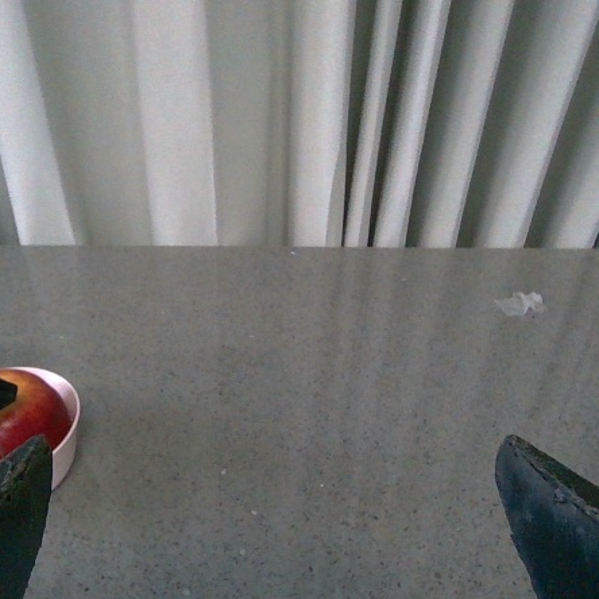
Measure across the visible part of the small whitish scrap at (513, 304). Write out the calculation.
Actual size ≈ 5.0 cm
Edges: (497, 304), (543, 304)
Apparent size = 543 - 497 = 46 px
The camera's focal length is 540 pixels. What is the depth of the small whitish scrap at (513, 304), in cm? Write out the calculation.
Distance from the camera = focal length · actual size / apparent size = 540 · 5.0 / 46 = 58.7 cm
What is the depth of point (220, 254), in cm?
70.1
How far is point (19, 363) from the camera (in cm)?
50.3
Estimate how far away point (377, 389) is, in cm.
47.1
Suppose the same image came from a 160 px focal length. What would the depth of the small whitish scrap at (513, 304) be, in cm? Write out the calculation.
Distance from the camera = focal length · actual size / apparent size = 160 · 5.0 / 46 = 17.4 cm
